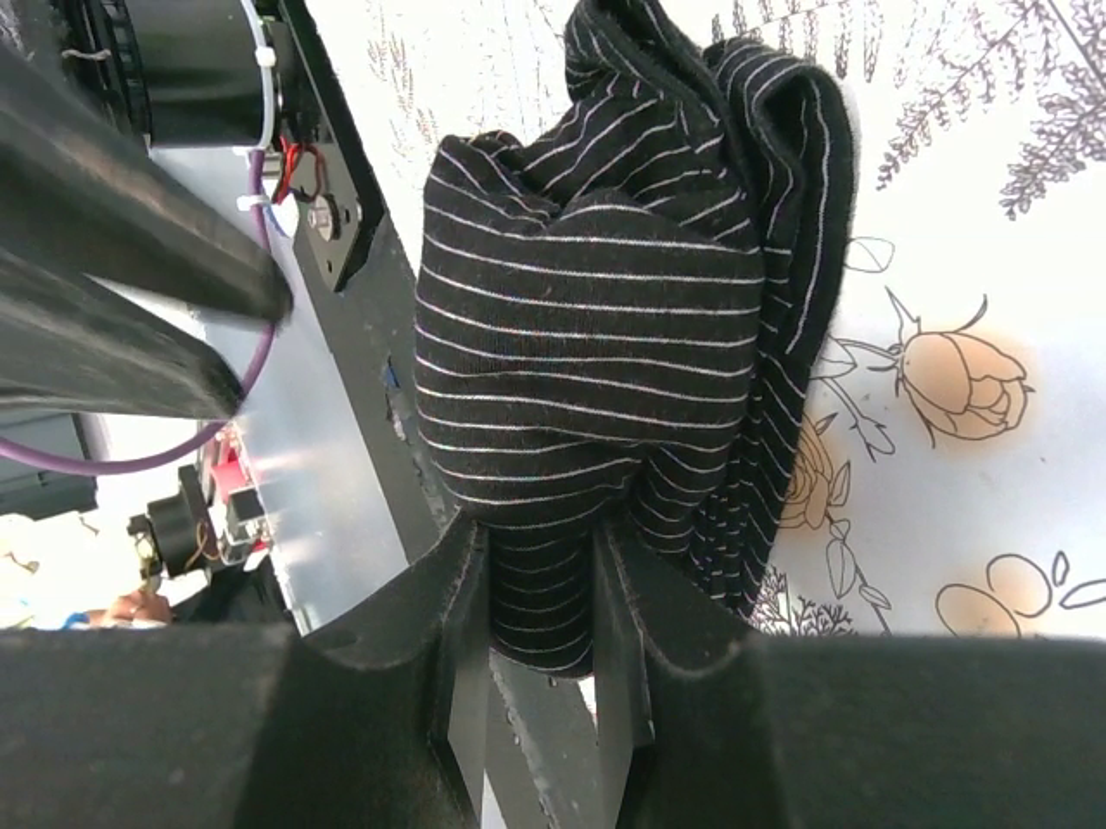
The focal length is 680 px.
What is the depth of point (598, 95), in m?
0.12
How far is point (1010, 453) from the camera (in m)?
0.10
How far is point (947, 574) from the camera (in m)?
0.11
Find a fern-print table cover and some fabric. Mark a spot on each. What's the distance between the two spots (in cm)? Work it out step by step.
Fern-print table cover: pixel (946, 510), depth ≈ 10.9 cm
Fabric: pixel (631, 272), depth ≈ 10.1 cm
Difference across the image ≈ 6.3 cm
Depth difference = 10.9 - 10.1 = 0.8 cm
Straight-line distance = sqrt(difference across the image^2 + depth difference^2) = sqrt(6.3^2 + 0.8^2) = 6.4 cm
